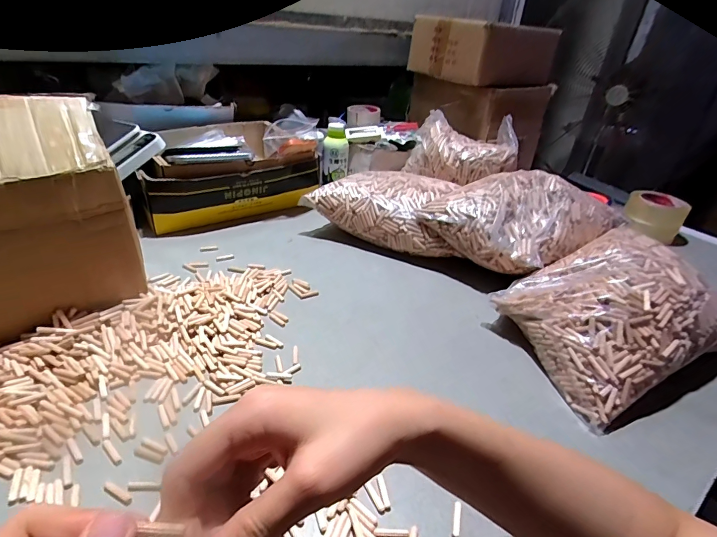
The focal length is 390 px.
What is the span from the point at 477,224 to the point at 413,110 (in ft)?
2.313

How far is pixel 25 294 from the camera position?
0.436m

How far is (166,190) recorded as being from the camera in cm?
66.4

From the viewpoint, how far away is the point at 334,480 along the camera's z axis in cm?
17.8

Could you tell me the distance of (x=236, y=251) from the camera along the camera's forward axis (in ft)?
2.237

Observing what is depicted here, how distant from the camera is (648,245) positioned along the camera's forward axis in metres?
0.551

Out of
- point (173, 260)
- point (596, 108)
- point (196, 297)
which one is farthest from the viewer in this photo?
point (596, 108)

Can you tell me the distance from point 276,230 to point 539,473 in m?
0.614

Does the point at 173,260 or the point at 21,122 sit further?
the point at 173,260

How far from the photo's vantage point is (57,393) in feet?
1.304

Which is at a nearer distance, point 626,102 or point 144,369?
point 144,369

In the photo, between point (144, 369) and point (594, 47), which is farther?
point (594, 47)

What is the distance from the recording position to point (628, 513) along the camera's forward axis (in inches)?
10.11

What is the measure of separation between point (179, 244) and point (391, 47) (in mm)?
844

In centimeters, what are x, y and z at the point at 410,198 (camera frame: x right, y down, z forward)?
(9.3, -12.4, 70.1)

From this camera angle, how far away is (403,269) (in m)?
0.660

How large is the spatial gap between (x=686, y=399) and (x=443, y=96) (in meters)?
0.899

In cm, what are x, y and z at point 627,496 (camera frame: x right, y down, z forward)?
(18.5, 15.7, 26.8)

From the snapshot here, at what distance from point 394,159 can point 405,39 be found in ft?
1.331

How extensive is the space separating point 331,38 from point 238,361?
904 millimetres

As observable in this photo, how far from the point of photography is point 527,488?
0.246 metres

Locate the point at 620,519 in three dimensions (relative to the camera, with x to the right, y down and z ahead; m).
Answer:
(0.171, 0.164, 0.253)

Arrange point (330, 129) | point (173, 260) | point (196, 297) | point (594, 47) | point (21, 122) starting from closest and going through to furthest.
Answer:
1. point (21, 122)
2. point (196, 297)
3. point (173, 260)
4. point (330, 129)
5. point (594, 47)
